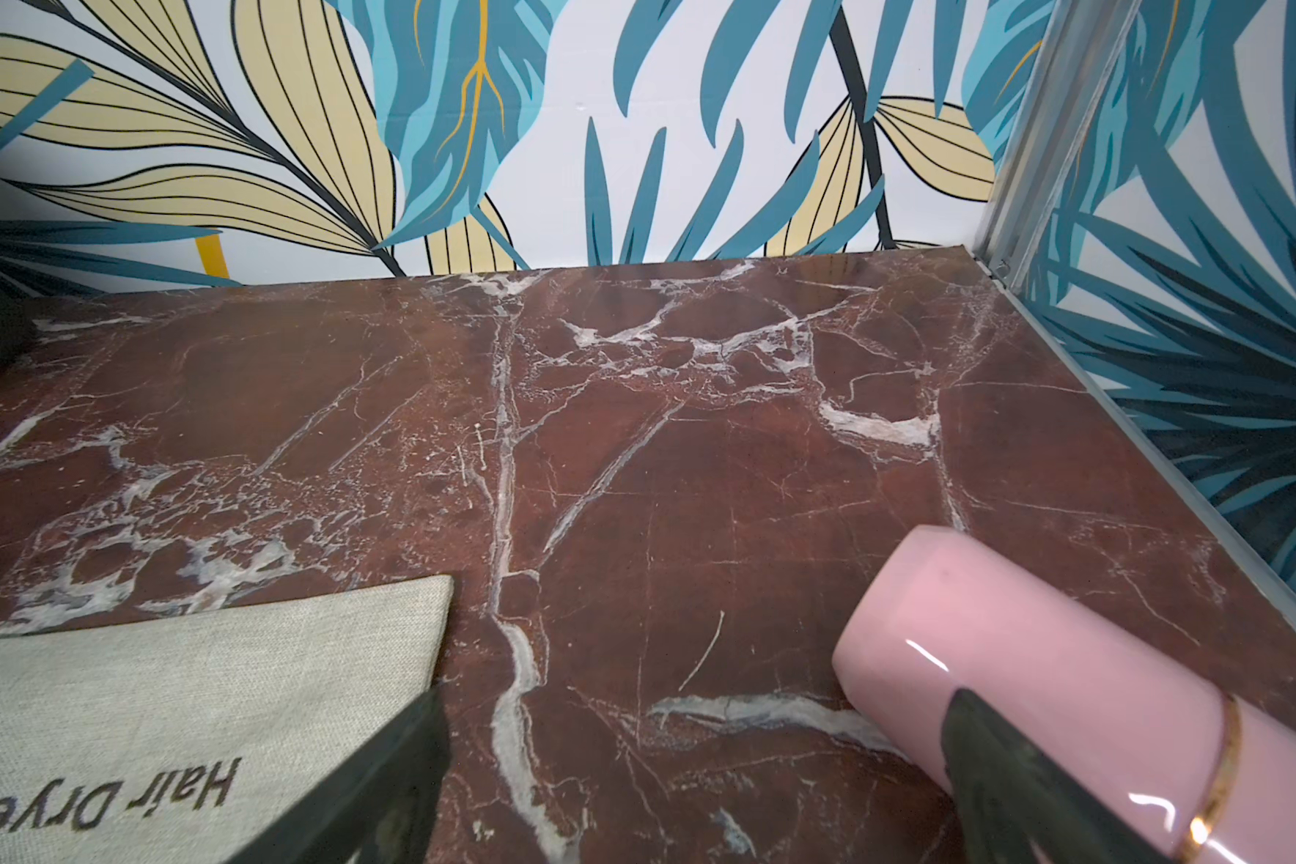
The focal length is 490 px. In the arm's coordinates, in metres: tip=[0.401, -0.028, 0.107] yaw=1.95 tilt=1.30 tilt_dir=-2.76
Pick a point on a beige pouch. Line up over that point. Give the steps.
Beige pouch: pixel (173, 728)
Spot straight below the gripper: (701, 835)
Offset right in the image ≈ -0.197 m
Offset up in the image ≈ 0.030 m
Image right, in the arm's axes = (cos(yaw), sin(yaw)) = (cos(1.95), sin(1.95)) = (-0.370, 0.929)
Image up, in the arm's axes = (-sin(yaw), cos(yaw)) = (-0.929, -0.370)
Move = offset right · image right + offset up · image up = -0.197 · (-0.370, 0.929) + 0.030 · (-0.929, -0.370) = (0.045, -0.194) m
Target = tip + move = (0.401, -0.028) + (0.045, -0.194) = (0.446, -0.222) m
Distance to move = √(0.045² + (-0.194)²) = 0.199 m
Lined up to begin with (within 0.02 m)? 0.199 ≥ 0.02, so no
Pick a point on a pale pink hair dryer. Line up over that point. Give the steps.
Pale pink hair dryer: pixel (1224, 789)
Spot straight below the gripper: (701, 835)
Offset right in the image ≈ 0.114 m
Offset up in the image ≈ -0.005 m, after correcting for the viewing angle (in raw pixels, the point is above the landing spot)
Image right, in the arm's axes = (cos(yaw), sin(yaw)) = (cos(1.95), sin(1.95)) = (-0.370, 0.929)
Image up, in the arm's axes = (-sin(yaw), cos(yaw)) = (-0.929, -0.370)
Move = offset right · image right + offset up · image up = 0.114 · (-0.370, 0.929) + (-0.005) · (-0.929, -0.370) = (-0.038, 0.108) m
Target = tip + move = (0.401, -0.028) + (-0.038, 0.108) = (0.363, 0.080) m
Distance to move = √((-0.038)² + 0.108²) = 0.114 m
Lined up to begin with (within 0.02 m)? 0.114 ≥ 0.02, so no
